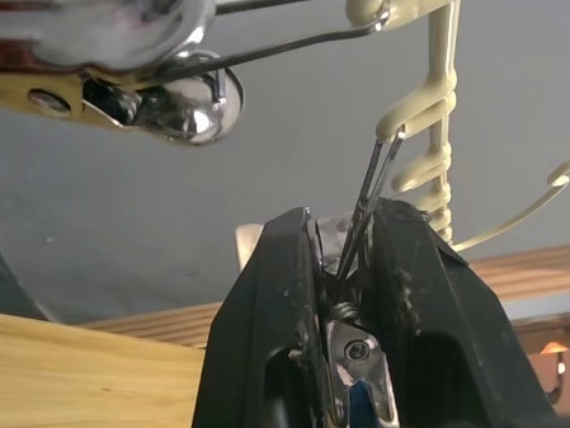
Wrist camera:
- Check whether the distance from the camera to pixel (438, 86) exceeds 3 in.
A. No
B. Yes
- B
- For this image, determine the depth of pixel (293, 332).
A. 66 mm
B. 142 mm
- A
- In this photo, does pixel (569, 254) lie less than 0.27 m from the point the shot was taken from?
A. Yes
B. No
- B
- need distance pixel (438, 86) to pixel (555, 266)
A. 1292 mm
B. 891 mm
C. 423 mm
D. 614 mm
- C
